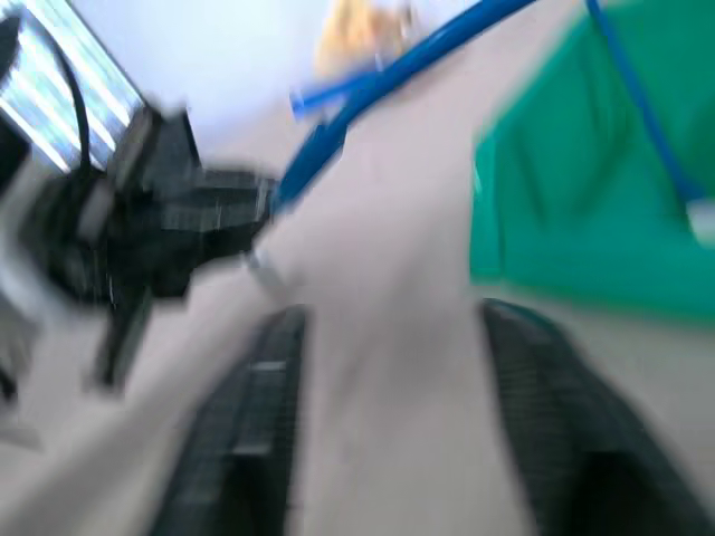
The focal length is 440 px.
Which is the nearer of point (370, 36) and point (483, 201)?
point (483, 201)

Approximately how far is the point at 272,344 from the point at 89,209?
4.76 inches

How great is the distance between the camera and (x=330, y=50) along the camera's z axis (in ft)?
1.755

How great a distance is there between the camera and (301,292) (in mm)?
305

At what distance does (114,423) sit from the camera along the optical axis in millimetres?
299

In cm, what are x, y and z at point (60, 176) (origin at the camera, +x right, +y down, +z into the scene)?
(-10.6, -3.3, 15.9)

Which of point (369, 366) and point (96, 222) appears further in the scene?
point (369, 366)

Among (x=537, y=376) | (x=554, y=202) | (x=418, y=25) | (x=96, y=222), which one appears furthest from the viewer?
(x=418, y=25)

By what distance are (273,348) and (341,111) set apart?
0.323ft

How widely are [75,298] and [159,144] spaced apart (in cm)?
6.8

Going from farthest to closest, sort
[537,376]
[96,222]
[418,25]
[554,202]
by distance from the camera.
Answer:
[418,25] → [554,202] → [96,222] → [537,376]

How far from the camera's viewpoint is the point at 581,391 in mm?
63

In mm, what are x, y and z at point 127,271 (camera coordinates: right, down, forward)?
(-84, 1, 164)

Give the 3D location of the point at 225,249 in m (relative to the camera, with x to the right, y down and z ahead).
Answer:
(-0.050, -0.007, 0.173)

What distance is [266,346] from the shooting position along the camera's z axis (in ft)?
0.241

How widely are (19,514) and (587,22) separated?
0.430 metres

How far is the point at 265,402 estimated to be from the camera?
2.50 inches

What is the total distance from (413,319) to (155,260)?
129mm

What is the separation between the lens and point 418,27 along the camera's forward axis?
449mm

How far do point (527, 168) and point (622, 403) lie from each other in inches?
5.74

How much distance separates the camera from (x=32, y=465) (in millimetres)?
309

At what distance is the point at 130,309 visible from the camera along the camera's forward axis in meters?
0.163

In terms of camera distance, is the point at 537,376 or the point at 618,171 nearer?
the point at 537,376
